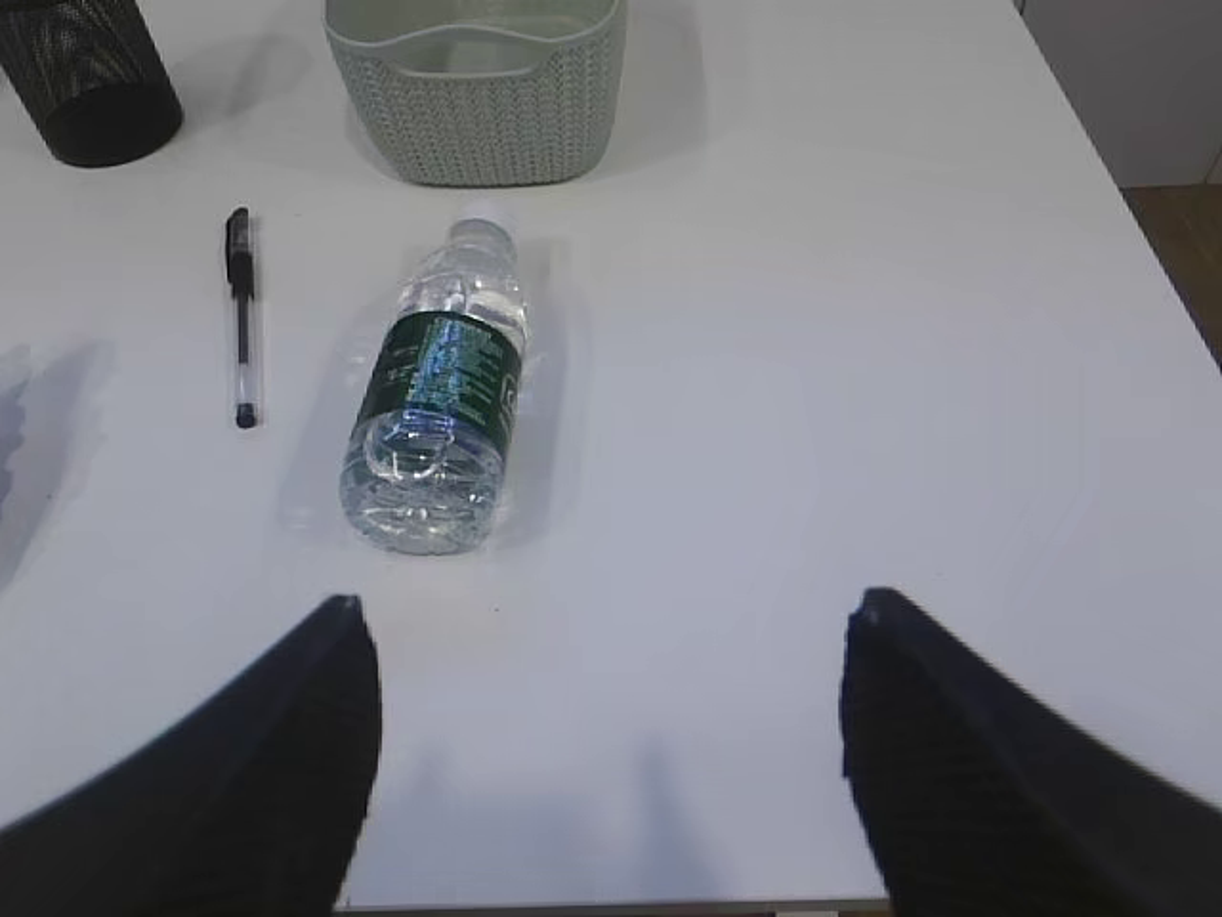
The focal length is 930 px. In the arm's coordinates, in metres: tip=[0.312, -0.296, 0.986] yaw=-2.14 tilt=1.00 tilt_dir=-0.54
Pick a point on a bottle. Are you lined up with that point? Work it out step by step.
Bottle: at (422, 476)
Spot straight below the gripper: (620, 869)
Error right in the picture ≈ -0.069 m
Error up in the picture ≈ 0.124 m
Picture right, in the arm's axes = (cos(yaw), sin(yaw)) = (cos(-2.14), sin(-2.14)) = (-0.539, -0.842)
Picture up, in the arm's axes = (-sin(yaw), cos(yaw)) = (0.842, -0.539)
Move = error right × picture right + error up × picture up = -0.069 × (-0.539, -0.842) + 0.124 × (0.842, -0.539) = (0.142, -0.009) m
New position = tip + move = (0.312, -0.296) + (0.142, -0.009) = (0.454, -0.305) m
Distance to move = √(0.142² + (-0.009)²) = 0.142 m
Lined up (within 0.02 m)? 0.142 ≥ 0.02, so no
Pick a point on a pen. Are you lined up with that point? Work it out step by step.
Pen: at (239, 253)
Spot straight below the gripper: (620, 869)
Error right in the picture ≈ -0.191 m
Error up in the picture ≈ 0.297 m
Picture right, in the arm's axes = (cos(yaw), sin(yaw)) = (cos(-2.14), sin(-2.14)) = (-0.539, -0.842)
Picture up, in the arm's axes = (-sin(yaw), cos(yaw)) = (0.842, -0.539)
Move = error right × picture right + error up × picture up = -0.191 × (-0.539, -0.842) + 0.297 × (0.842, -0.539) = (0.353, 0.001) m
New position = tip + move = (0.312, -0.296) + (0.353, 0.001) = (0.665, -0.295) m
Distance to move = √(0.353² + 0.001²) = 0.353 m
Lined up (within 0.02 m)? 0.353 ≥ 0.02, so no
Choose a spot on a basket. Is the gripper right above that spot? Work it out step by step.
Basket: at (478, 94)
Spot straight below the gripper: (620, 869)
Error right in the picture ≈ -0.063 m
Error up in the picture ≈ 0.345 m
Picture right, in the arm's axes = (cos(yaw), sin(yaw)) = (cos(-2.14), sin(-2.14)) = (-0.539, -0.842)
Picture up, in the arm's axes = (-sin(yaw), cos(yaw)) = (0.842, -0.539)
Move = error right × picture right + error up × picture up = -0.063 × (-0.539, -0.842) + 0.345 × (0.842, -0.539) = (0.324, -0.133) m
New position = tip + move = (0.312, -0.296) + (0.324, -0.133) = (0.636, -0.429) m
Distance to move = √(0.324² + (-0.133)²) = 0.350 m
Lined up (within 0.02 m)? 0.350 ≥ 0.02, so no
